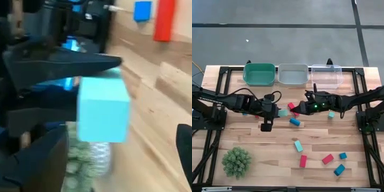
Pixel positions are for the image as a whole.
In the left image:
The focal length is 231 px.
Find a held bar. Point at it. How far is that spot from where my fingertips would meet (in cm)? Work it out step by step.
Where the fingertips would meet: at (125, 134), depth ≈ 10.9 cm
Held bar: at (102, 108), depth ≈ 14.0 cm
Ahead = object depth - fingertip depth = 14.0 - 10.9 = 3.1 cm
Right of the fingertips ≈ -1.1 cm
Down from the fingertips ≈ -1.0 cm
Distance = √(ahead² + right² + down²) = √(3.1² + (-1.1)² + (-1.0)²) = 3.4 cm
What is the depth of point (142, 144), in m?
0.391
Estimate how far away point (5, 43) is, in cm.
18.1
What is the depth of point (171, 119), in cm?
32.7
